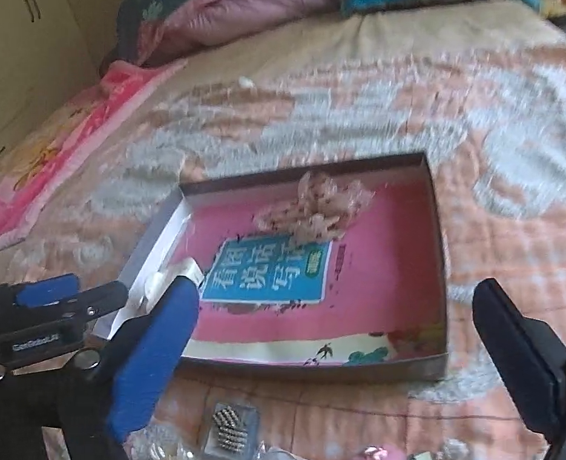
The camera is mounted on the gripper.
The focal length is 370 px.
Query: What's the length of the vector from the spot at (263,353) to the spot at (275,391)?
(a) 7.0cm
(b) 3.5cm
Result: b
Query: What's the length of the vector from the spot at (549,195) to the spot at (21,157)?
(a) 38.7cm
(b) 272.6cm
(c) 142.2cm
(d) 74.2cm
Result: c
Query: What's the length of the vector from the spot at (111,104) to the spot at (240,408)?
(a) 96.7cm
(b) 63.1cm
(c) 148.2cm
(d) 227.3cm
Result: a
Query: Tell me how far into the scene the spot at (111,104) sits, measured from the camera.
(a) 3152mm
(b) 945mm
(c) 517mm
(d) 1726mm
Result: b
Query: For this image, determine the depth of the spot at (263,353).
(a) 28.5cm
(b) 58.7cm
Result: a
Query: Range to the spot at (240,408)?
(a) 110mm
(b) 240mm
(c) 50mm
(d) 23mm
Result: b
